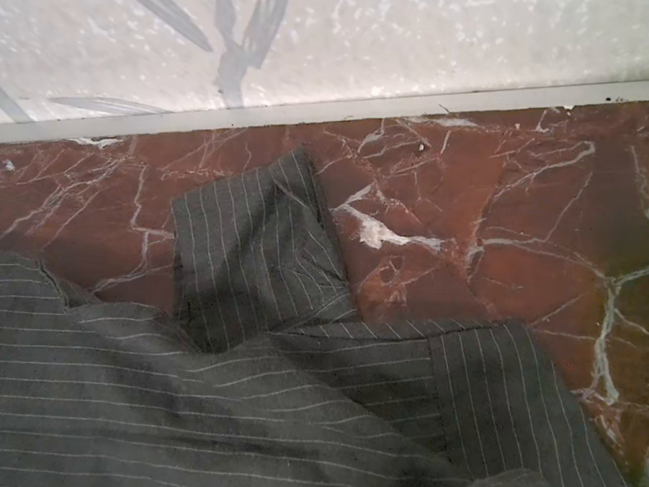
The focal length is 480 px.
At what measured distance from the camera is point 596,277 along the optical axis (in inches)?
12.49

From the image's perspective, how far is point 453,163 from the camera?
386mm

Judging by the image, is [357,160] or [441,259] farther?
[357,160]

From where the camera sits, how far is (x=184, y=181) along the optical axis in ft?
1.465

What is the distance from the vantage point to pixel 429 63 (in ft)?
1.373

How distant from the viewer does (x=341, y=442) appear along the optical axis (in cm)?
29.7

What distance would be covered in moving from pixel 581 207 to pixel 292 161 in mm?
228

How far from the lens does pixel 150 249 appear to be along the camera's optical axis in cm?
42.8

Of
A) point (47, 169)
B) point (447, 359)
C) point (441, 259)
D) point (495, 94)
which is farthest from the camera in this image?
point (47, 169)

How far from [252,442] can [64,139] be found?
0.320 meters

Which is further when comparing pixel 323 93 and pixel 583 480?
pixel 323 93

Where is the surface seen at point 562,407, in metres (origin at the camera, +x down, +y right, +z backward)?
(0.097, 0.150, -0.276)

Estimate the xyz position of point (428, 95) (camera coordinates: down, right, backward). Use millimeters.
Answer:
(-123, 96, -438)

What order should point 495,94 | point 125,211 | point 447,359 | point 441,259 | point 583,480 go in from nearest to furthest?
point 583,480 → point 447,359 → point 441,259 → point 495,94 → point 125,211

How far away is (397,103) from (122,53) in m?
0.226

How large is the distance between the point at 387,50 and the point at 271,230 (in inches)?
6.65

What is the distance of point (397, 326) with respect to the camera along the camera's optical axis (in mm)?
326

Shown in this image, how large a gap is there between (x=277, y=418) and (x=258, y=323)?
0.075m

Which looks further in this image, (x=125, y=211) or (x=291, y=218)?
(x=125, y=211)

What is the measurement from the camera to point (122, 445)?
1.163 ft

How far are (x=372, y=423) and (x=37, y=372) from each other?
0.862 ft

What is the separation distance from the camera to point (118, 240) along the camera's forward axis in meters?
0.439

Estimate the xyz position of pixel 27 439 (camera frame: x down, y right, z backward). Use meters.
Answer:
(0.131, -0.202, -0.385)
